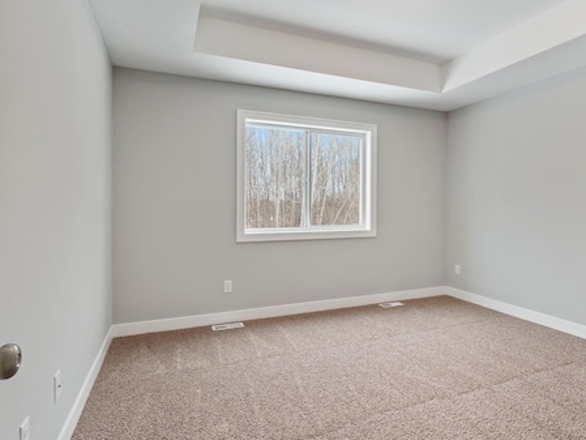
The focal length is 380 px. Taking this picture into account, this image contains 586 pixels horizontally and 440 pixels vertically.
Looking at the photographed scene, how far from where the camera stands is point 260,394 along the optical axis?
233 centimetres

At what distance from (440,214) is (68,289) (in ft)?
12.9

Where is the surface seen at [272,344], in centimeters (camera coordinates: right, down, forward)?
(-15, 101, 315)

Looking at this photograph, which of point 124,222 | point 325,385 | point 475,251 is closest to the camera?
point 325,385

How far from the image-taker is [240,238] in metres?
3.80

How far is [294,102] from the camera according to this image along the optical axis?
394 centimetres

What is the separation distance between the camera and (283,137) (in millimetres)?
4053

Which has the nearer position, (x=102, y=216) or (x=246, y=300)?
(x=102, y=216)

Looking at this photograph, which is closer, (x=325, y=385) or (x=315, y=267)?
(x=325, y=385)

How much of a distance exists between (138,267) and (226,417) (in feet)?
6.09

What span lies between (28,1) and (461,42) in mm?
3097

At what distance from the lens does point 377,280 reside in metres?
4.30

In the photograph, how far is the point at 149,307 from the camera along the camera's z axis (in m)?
3.57

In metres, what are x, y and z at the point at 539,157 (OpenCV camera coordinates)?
(2.38, -0.60, 3.38)

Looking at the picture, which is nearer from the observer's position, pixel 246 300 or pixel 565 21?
pixel 565 21

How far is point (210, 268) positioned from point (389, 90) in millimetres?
2474

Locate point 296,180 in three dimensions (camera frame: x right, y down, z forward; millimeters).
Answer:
(61, -424, 4128)

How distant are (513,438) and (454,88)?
3057 millimetres

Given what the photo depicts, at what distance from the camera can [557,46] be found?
2567 mm

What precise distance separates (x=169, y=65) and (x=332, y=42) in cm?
141

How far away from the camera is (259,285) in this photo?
386cm

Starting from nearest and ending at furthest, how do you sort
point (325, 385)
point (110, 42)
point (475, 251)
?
point (325, 385), point (110, 42), point (475, 251)

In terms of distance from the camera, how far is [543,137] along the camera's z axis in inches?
132
